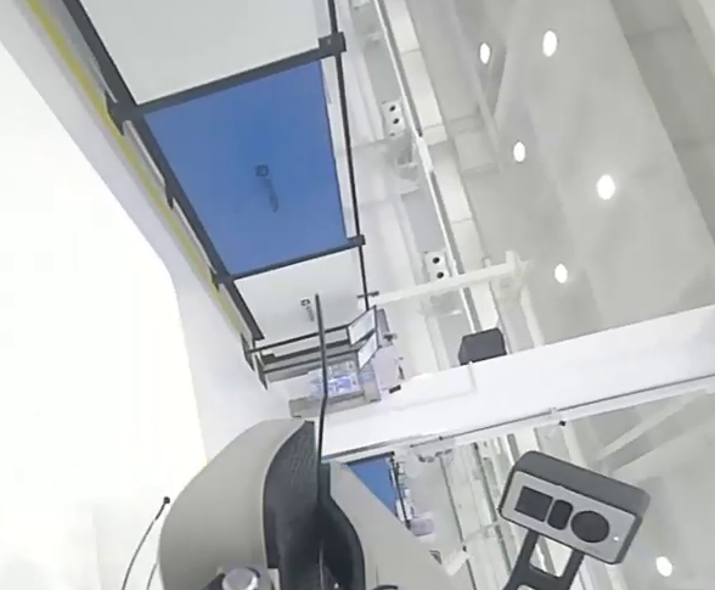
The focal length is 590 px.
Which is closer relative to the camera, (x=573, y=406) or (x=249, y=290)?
(x=573, y=406)

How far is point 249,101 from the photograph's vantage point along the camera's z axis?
283.0 centimetres

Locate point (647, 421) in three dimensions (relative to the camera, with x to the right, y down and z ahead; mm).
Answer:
(2147, 933, 4150)

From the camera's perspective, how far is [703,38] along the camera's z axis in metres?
3.596

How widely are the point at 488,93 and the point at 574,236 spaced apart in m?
1.700

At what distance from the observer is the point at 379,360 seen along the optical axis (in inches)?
163.39

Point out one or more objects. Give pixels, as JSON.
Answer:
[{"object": "zip tie", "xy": [325, 388]}]

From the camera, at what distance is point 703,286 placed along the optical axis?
3668 mm

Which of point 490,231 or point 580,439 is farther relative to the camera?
point 490,231

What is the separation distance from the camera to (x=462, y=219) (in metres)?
5.476

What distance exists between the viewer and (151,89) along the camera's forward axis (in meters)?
2.639

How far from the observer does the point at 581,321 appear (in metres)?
4.700

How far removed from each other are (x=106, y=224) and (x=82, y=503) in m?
0.315

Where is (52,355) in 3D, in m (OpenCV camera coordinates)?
(-0.223, 0.042, 0.391)

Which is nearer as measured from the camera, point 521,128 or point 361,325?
point 361,325

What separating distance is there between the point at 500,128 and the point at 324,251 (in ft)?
7.759

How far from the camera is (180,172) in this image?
303.2 cm

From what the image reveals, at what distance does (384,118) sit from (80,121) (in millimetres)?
3365
